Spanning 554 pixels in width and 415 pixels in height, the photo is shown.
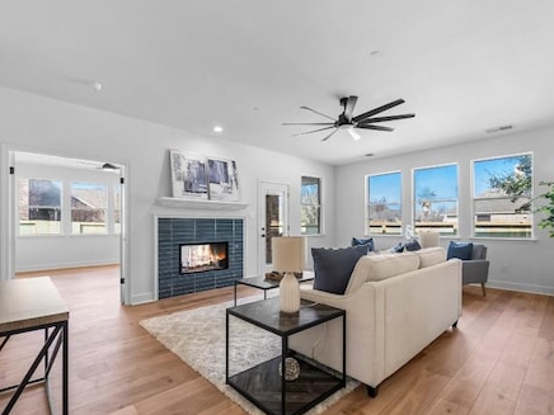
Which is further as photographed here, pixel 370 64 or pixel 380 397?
pixel 370 64

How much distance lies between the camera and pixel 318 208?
767cm

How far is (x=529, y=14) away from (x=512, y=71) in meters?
1.00

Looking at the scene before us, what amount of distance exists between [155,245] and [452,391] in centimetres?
406

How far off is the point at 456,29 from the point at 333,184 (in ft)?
18.1

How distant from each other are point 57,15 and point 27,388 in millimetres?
2760

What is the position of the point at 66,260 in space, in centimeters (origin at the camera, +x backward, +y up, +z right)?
(-742, -133, -512)

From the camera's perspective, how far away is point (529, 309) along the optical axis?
3960 mm

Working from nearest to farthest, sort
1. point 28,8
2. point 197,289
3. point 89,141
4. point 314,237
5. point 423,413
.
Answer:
point 423,413
point 28,8
point 89,141
point 197,289
point 314,237

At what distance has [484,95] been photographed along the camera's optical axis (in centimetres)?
370

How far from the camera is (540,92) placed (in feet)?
11.8

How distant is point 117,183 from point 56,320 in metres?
7.87

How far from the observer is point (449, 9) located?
7.39 feet

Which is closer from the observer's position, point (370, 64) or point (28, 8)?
point (28, 8)

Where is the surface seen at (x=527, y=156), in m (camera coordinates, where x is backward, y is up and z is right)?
(-5.09, 0.83, 4.19)

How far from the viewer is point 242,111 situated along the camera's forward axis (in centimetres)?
427

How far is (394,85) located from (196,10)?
2.21 meters

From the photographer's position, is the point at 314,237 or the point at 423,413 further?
the point at 314,237

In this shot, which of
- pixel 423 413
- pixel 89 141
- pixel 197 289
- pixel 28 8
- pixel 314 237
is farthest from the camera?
pixel 314 237

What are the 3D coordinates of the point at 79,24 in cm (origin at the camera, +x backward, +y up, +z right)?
(-249, 142, -154)

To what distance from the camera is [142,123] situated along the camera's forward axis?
4675 mm

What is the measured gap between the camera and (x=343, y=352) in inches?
82.1

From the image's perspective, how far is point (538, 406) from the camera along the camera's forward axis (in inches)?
73.8
